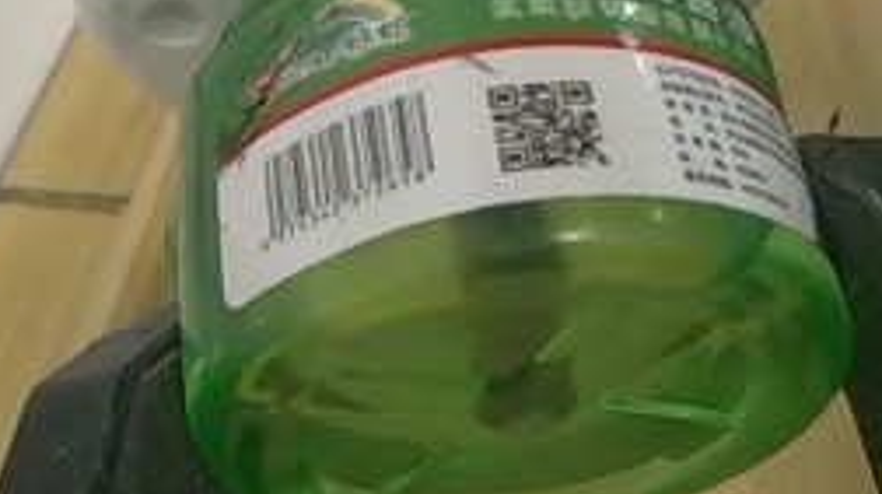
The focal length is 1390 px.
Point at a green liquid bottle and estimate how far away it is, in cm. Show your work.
Pixel: (544, 117)
Edge pixels: (183, 305), (782, 119)
Apparent size = sqrt((782 - 183)**2 + (305 - 119)**2) = 627 px
Real size ~ 3.7 cm
Distance from the camera = focal length * real size / apparent size = 1390 * 3.7 / 627 = 8.2 cm
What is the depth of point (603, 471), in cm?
9.4
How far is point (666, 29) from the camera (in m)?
0.082
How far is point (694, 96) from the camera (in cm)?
8.0
